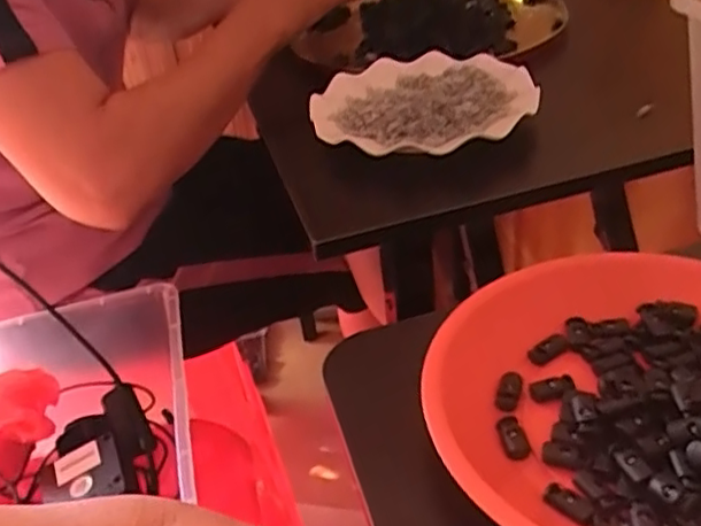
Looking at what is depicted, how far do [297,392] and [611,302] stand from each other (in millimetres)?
1105

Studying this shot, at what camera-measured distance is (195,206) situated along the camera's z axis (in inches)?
46.89

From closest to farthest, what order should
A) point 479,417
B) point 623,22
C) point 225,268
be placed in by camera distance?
1. point 479,417
2. point 623,22
3. point 225,268

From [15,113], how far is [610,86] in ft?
1.851

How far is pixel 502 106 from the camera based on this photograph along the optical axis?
0.578 metres

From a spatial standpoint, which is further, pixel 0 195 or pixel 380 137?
pixel 0 195

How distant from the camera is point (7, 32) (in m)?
0.488

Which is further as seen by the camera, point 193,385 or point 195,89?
point 193,385

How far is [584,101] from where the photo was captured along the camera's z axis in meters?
0.755

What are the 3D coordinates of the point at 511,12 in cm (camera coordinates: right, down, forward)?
(17.9, -27.8, 80.3)

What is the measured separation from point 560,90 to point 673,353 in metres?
0.465

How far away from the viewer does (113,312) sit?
76.0 cm

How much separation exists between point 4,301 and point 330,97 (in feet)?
1.285

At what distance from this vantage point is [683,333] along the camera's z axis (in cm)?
36.7

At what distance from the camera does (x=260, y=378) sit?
153.0cm

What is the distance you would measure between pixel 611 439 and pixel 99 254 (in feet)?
1.959

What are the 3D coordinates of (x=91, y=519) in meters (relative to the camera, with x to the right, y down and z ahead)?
(-0.088, 0.087, 0.246)

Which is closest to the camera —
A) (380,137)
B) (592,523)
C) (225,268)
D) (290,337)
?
(592,523)

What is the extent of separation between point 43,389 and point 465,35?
1.768 feet

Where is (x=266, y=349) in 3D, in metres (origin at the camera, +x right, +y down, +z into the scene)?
(-0.175, 0.180, 1.503)

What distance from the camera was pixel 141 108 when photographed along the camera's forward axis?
0.562 m

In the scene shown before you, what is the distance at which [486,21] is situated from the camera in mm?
762

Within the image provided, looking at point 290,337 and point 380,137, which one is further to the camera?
point 290,337
